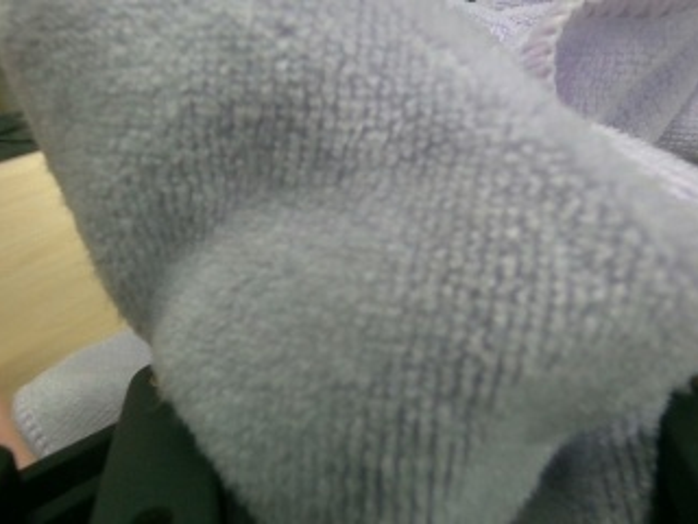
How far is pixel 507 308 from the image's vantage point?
5.1 cm

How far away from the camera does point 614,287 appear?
0.049 meters

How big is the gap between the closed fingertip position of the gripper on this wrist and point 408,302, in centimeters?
6.1

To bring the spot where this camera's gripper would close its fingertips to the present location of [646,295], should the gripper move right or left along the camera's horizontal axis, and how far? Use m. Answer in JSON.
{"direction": "right", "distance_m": 0.020}

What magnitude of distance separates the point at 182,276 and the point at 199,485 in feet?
0.089

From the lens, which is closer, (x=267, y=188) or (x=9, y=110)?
(x=267, y=188)

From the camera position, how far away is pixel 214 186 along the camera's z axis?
6.1 cm

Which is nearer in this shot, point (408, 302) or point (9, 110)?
point (408, 302)

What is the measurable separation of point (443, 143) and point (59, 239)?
1.309 ft

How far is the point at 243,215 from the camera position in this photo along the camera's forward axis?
62 millimetres

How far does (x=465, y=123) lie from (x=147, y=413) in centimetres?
6.1

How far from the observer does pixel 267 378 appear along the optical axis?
5.9 cm

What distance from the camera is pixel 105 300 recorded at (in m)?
0.349

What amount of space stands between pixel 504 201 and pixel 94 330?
347 millimetres

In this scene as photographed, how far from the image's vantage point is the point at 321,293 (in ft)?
0.185

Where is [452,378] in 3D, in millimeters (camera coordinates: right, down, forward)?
(12, 13, 53)

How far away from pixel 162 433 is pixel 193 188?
0.035 m

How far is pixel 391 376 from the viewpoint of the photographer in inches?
2.11

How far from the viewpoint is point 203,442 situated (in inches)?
2.51

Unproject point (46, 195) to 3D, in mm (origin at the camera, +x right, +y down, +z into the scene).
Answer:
(-253, -56, 397)

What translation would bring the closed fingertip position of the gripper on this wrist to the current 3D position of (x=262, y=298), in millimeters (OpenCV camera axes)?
(-22, -3, -54)

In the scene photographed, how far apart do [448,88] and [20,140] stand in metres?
1.587

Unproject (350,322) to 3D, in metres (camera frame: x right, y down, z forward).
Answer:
(0.000, 0.007, 0.055)

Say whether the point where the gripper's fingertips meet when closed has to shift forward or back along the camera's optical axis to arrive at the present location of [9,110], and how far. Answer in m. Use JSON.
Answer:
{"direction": "forward", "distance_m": 1.260}

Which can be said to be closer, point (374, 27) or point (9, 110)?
point (374, 27)
